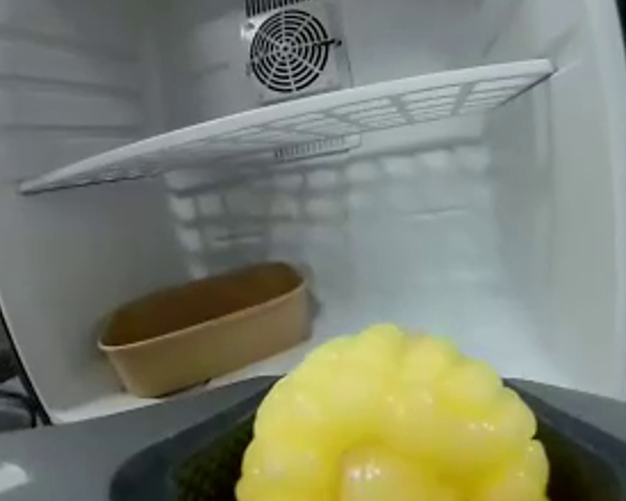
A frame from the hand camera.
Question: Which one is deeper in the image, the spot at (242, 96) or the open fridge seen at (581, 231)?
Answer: The spot at (242, 96)

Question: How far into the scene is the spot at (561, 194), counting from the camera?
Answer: 12.7 cm

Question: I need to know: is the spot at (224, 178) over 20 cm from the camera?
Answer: Yes

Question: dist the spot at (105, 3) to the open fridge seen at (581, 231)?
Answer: 44.6 cm

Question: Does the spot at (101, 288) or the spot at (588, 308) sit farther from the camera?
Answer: The spot at (101, 288)

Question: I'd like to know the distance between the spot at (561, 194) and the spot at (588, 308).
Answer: 5.3 cm

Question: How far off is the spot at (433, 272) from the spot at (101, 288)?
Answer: 31.0 cm

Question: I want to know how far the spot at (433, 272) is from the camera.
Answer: 31.9 cm

